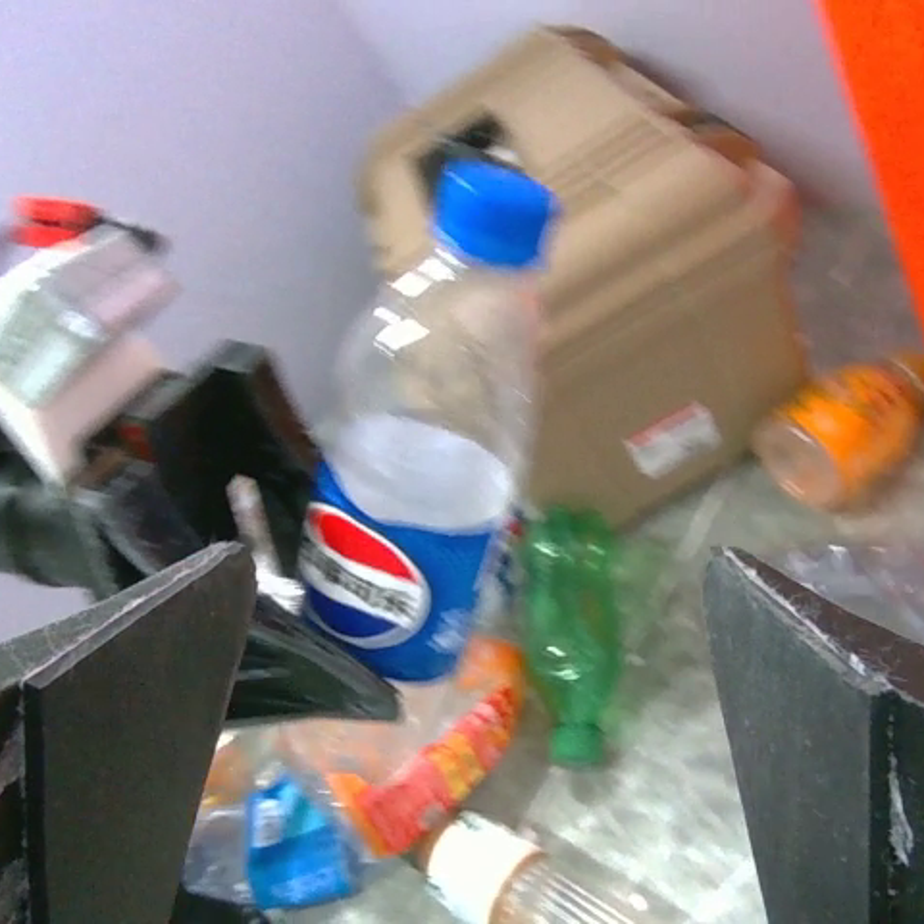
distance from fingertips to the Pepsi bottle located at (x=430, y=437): 0.094 m
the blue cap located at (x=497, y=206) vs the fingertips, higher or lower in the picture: higher
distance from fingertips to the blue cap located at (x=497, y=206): 0.102 m
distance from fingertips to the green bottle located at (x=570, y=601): 0.374 m
